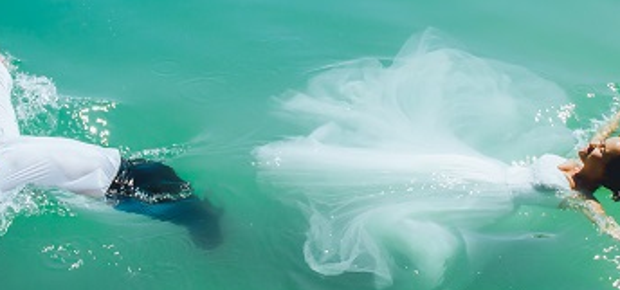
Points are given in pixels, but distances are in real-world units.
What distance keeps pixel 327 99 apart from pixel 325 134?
23.9 inches

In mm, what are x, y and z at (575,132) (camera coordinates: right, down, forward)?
(2305, -104, 7668)

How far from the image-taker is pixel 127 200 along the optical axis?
656 cm

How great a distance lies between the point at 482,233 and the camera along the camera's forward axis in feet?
22.8

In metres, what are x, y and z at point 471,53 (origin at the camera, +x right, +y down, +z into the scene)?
(1.59, -0.91, 8.69)

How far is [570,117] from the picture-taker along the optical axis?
25.9 ft

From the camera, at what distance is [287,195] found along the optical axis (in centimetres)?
699

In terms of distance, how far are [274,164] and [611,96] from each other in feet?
11.0

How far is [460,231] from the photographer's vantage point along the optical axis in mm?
6837

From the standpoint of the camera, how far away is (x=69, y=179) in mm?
6349

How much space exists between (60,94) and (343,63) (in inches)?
107

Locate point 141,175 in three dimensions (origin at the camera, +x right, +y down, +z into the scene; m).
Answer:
(-1.32, 0.24, 6.65)

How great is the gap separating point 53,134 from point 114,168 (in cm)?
121

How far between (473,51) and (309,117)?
207cm

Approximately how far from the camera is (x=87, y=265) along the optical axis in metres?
6.60

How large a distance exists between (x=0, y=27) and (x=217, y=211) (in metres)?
3.62

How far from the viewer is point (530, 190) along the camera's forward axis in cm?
659

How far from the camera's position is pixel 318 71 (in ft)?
27.6
